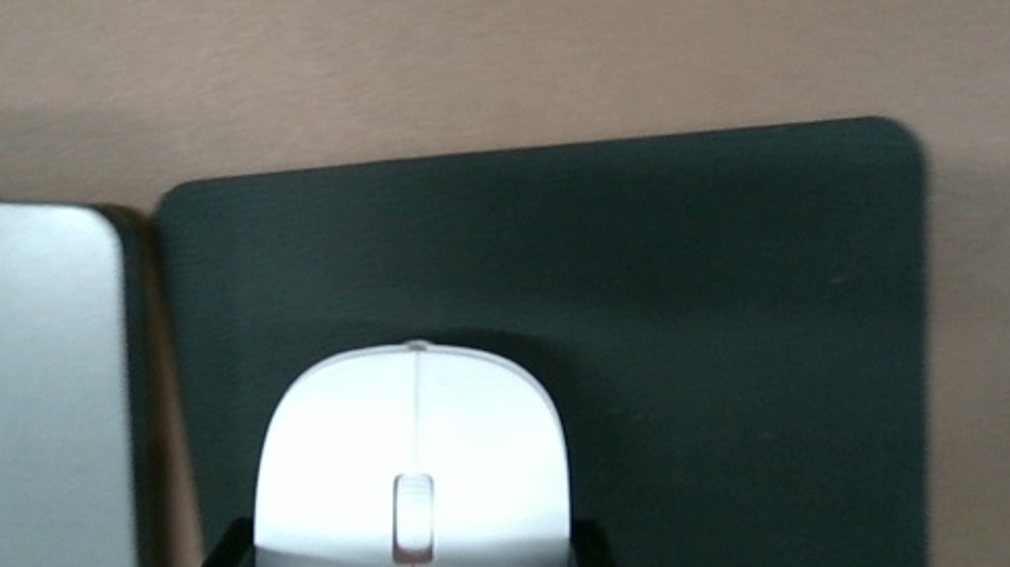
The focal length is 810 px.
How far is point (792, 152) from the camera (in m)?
0.165
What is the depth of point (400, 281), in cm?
17.4
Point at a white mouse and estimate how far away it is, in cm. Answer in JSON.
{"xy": [414, 482], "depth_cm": 14.4}
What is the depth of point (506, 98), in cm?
16.7
